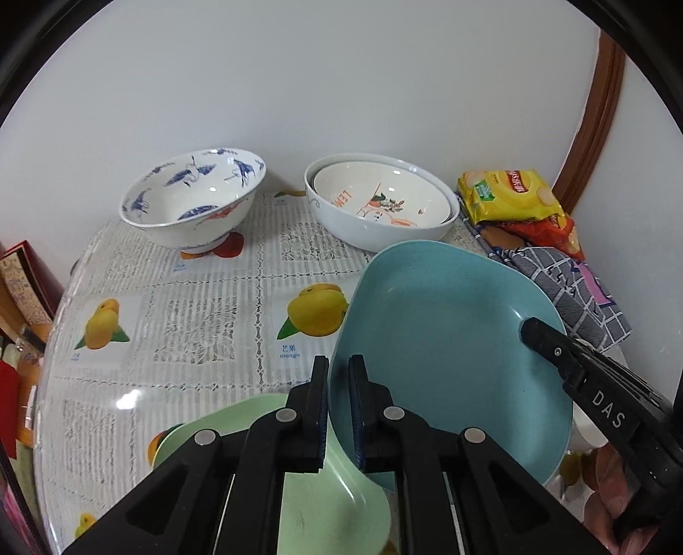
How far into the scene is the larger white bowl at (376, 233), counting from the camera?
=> About 24.8 cm
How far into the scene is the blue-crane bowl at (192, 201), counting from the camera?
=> About 30.5 cm
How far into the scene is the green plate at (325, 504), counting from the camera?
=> About 13.9 cm
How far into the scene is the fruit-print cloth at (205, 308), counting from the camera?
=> About 23.5 cm
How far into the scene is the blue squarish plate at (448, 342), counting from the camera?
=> About 15.0 cm
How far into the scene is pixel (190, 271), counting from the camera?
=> About 26.0 cm
